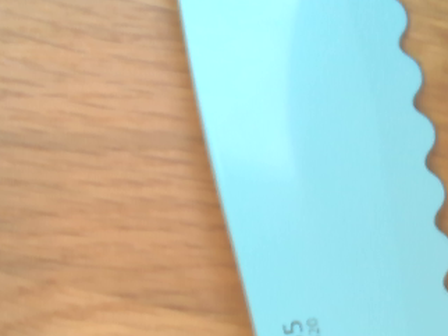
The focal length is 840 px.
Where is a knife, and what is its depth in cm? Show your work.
Location: (305, 81)
Opposite edges: (251, 310), (446, 271)
Size in pixels = sqrt((446 - 251)^2 + (310 - 271)^2) = 199 px
Physical size ≈ 3.6 cm
Depth = focal length * physical size / size in pixels = 840 * 3.6 / 199 = 15.2 cm
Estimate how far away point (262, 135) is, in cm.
15.1
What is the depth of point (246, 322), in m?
0.156
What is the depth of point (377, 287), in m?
0.151
